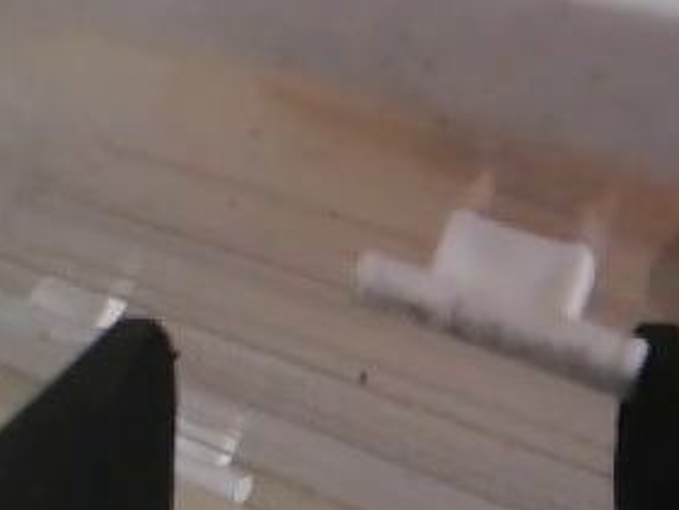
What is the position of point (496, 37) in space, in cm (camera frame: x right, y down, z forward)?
(0.9, -1.3, 7.0)

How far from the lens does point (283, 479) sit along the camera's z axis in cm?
30.4

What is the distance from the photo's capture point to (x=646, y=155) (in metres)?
0.073

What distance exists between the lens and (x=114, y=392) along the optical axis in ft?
0.328

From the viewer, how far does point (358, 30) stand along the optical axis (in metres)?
0.076

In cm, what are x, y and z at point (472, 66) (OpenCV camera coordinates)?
(0.8, -1.2, 7.3)

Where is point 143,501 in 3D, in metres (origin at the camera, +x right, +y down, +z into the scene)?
(-0.016, 0.021, 0.107)

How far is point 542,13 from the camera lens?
66 millimetres

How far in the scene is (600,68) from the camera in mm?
68

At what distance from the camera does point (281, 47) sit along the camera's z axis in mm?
82

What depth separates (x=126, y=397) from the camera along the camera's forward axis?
10.0 centimetres

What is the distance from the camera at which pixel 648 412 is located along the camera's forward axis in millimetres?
111
